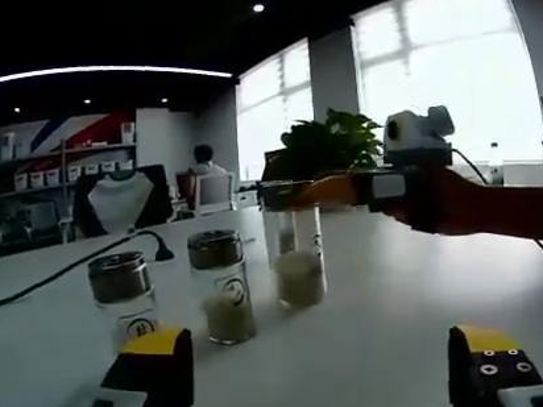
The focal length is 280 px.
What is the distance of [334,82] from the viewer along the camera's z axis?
2.755m

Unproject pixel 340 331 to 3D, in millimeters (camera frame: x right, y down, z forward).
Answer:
(53, 104, 202)

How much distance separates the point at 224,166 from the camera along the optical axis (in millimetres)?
4695

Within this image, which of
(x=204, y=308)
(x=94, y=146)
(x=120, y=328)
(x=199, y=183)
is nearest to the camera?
(x=120, y=328)

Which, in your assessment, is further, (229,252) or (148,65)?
(148,65)

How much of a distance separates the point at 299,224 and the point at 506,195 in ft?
0.739

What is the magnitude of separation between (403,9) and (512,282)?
2.899 m

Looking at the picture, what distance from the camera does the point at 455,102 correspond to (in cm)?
184.3

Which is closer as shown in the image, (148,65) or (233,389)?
(233,389)

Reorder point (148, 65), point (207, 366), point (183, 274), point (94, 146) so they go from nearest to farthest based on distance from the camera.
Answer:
point (207, 366)
point (183, 274)
point (148, 65)
point (94, 146)

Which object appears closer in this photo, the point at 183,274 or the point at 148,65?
the point at 183,274

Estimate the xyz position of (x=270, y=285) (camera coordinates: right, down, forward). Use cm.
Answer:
(-0.3, 9.9, 32.8)

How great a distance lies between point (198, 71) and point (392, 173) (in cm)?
406.7

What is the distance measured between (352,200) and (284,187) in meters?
0.064

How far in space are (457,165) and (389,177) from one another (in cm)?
214.6

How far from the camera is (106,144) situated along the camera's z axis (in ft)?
13.550

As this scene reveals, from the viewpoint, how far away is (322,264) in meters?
0.267

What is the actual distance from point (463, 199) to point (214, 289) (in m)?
0.253

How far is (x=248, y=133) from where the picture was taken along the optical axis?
417.0 centimetres

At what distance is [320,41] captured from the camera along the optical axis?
2.818m

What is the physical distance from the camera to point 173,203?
2.798 metres

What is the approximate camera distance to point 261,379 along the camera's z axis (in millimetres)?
155

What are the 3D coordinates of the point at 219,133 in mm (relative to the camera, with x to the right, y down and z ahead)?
(-942, -1217, 4740)
